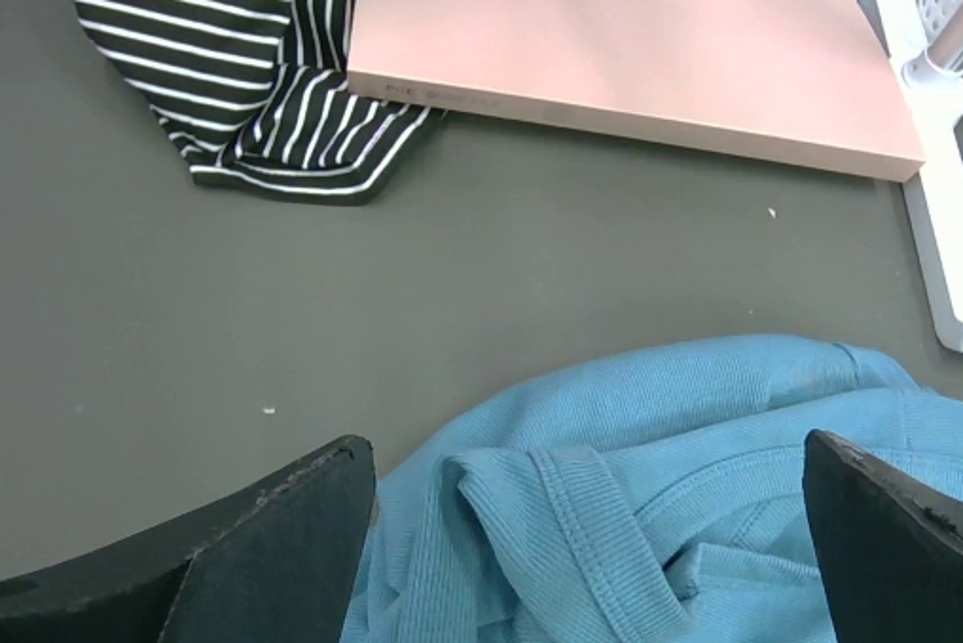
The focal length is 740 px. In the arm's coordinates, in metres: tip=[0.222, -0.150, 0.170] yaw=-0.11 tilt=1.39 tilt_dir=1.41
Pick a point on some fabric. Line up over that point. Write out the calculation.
Fabric: at (590, 609)
Where the gripper would land: (535, 529)
Offset right in the picture ≈ 0.016 m
Offset up in the picture ≈ -0.018 m
Picture right, in the arm's axes = (cos(yaw), sin(yaw)) = (cos(-0.11), sin(-0.11)) = (0.994, -0.110)
Picture up, in the arm's axes = (-sin(yaw), cos(yaw)) = (0.110, 0.994)
Move = offset right · picture right + offset up · picture up = 0.016 · (0.994, -0.110) + (-0.018) · (0.110, 0.994) = (0.014, -0.020) m
Goal = tip + move = (0.222, -0.150) + (0.014, -0.020) = (0.236, -0.170) m
Length of the move = √(0.014² + (-0.020)²) = 0.024 m
Lined up before the move (within 0.02 m)? 0.024 ≥ 0.02, so no
